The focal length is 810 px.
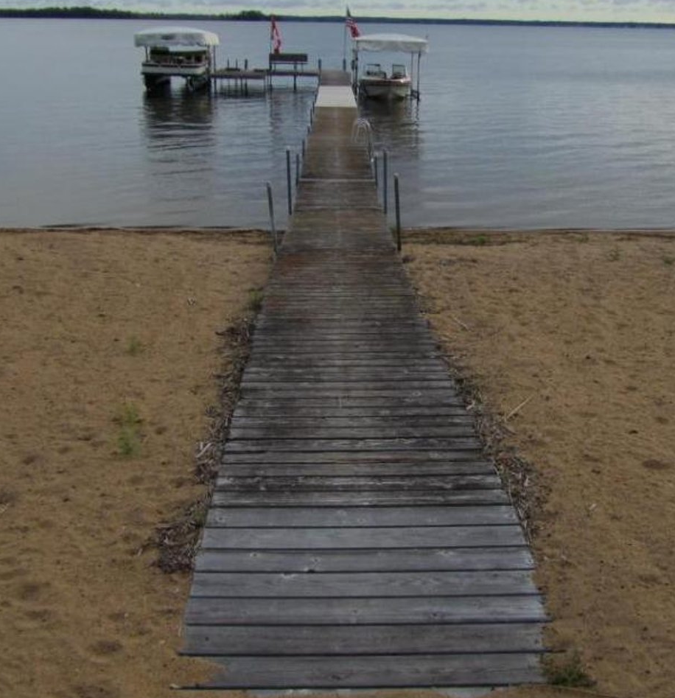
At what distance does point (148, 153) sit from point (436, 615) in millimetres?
24160

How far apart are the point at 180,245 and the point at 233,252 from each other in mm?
1095

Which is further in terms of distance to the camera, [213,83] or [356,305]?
[213,83]

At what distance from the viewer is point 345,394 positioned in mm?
6901

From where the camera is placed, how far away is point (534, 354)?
8.60 meters

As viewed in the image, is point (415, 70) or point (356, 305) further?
point (415, 70)

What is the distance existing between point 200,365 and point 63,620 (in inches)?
158

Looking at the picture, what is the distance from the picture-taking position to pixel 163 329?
9.40 metres

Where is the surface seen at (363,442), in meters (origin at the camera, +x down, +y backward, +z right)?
(0.70, -6.12, 0.20)

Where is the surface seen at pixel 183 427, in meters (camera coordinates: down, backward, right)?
(0.66, -6.91, -1.30)

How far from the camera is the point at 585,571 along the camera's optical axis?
488 centimetres

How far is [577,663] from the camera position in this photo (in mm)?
4085

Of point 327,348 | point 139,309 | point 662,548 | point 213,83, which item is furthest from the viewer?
point 213,83

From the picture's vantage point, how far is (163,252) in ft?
42.9

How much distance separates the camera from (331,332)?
841 centimetres

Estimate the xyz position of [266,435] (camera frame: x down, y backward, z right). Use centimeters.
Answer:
(66, -625, -54)

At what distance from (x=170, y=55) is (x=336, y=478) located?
4420 centimetres

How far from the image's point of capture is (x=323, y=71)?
47.0m

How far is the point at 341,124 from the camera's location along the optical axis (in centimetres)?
2495

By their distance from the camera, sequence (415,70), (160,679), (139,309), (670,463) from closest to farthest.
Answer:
1. (160,679)
2. (670,463)
3. (139,309)
4. (415,70)

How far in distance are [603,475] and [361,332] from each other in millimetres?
3097

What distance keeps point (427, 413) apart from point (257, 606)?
2.58 meters

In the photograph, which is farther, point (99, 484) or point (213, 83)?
point (213, 83)
